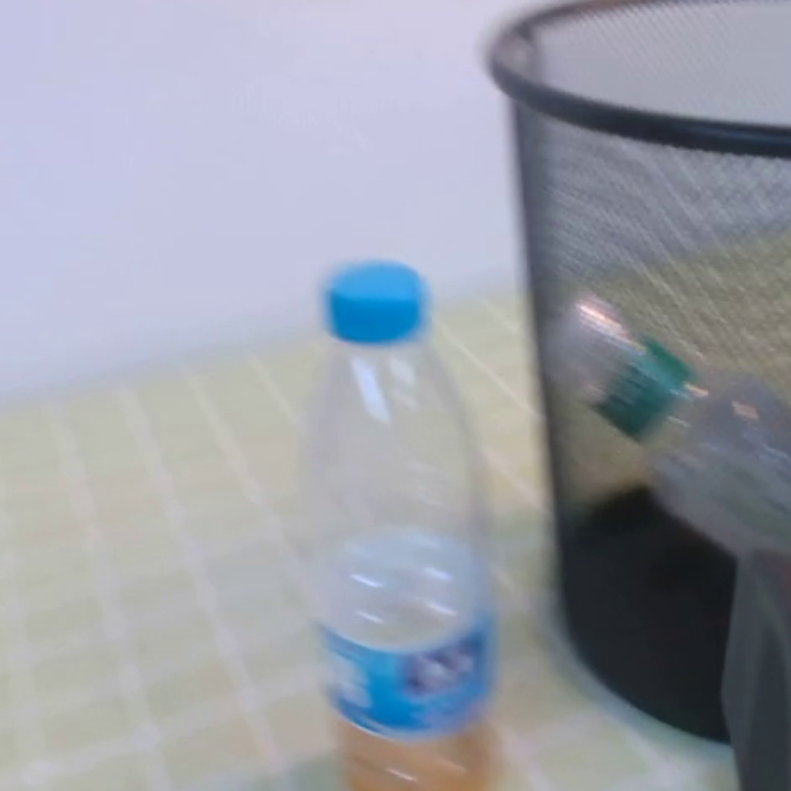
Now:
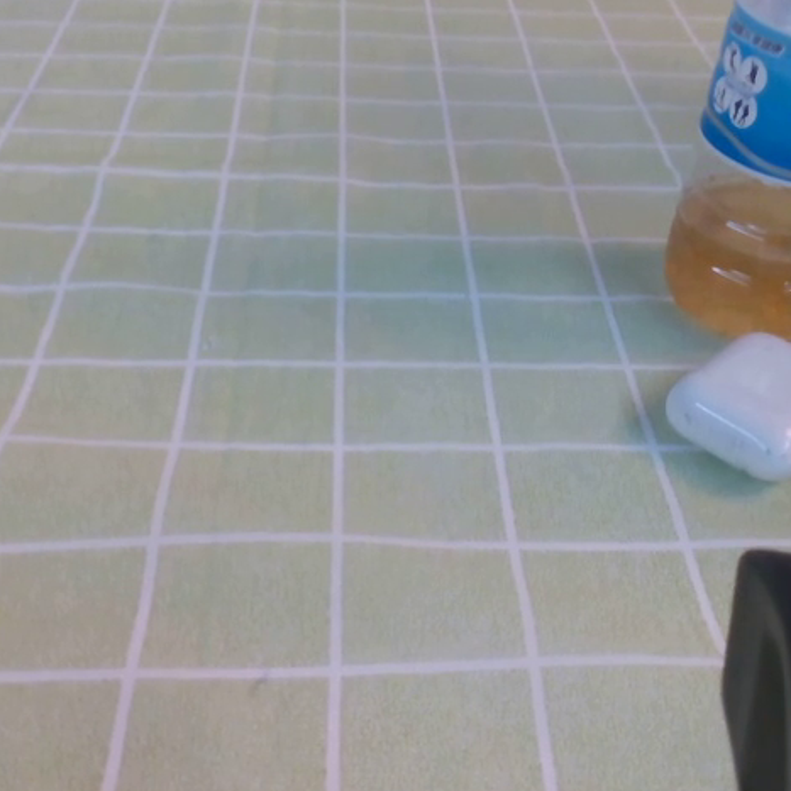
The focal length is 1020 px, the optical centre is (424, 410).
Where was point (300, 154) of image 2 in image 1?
out of view
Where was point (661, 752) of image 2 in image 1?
out of view
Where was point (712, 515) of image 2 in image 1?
out of view
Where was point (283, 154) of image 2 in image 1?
out of view
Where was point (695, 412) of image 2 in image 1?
out of view
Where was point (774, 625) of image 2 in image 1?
on the gripper
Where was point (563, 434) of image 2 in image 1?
out of view
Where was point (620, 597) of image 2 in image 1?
out of view
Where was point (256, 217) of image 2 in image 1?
out of view
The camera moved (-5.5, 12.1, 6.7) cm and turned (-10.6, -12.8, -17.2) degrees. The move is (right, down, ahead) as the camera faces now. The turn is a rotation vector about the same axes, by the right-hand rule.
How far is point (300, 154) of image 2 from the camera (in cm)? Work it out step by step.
Same point in image 1: out of view, so can't triangulate
Depth by eye ≈ 42.9 cm
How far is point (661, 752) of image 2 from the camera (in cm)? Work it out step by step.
Same point in image 1: out of view, so can't triangulate
Depth by eye ≈ 23.0 cm
